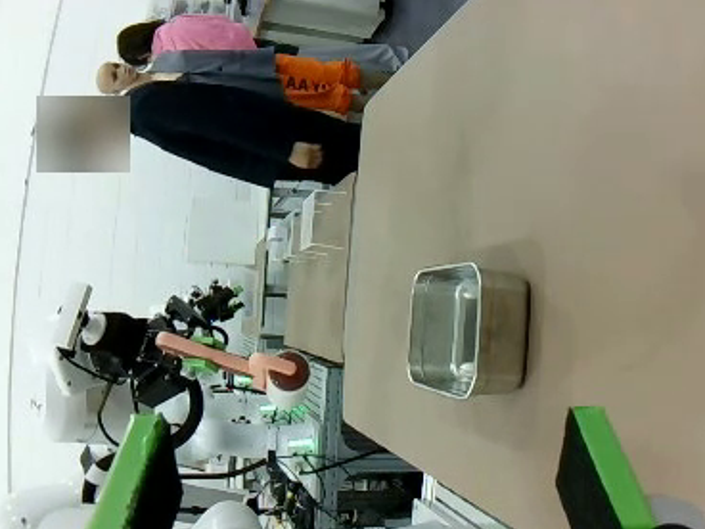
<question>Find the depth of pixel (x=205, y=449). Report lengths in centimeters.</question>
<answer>207.1 centimeters.</answer>
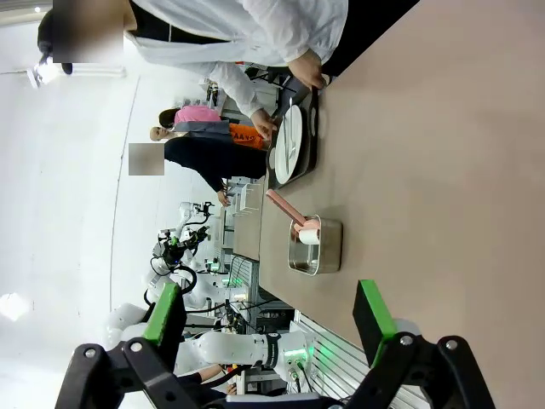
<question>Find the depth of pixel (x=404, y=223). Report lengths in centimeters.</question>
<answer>44.8 centimeters.</answer>
